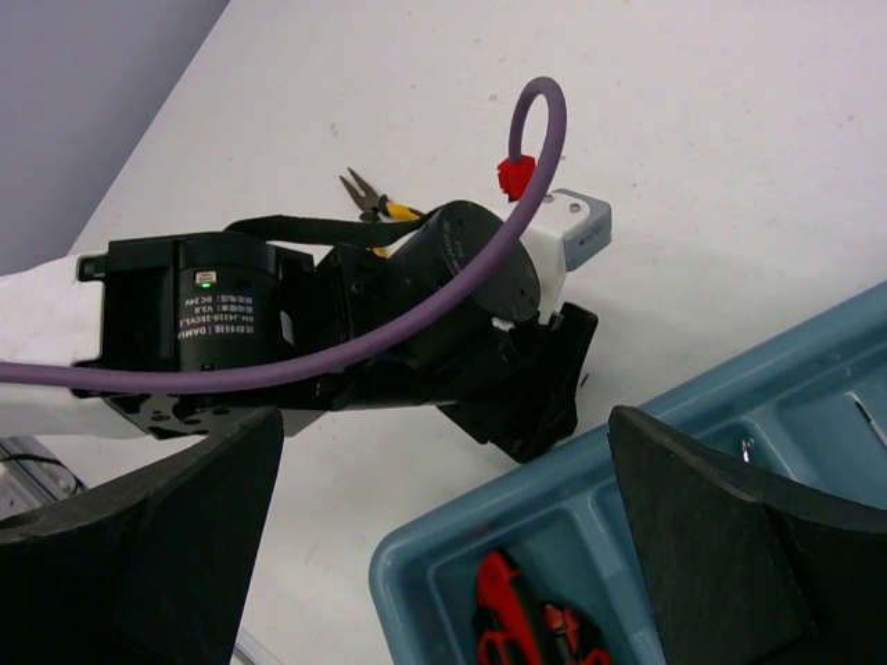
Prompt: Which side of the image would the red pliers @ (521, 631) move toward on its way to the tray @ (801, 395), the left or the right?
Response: right

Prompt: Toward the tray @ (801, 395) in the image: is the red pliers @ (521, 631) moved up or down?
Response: up

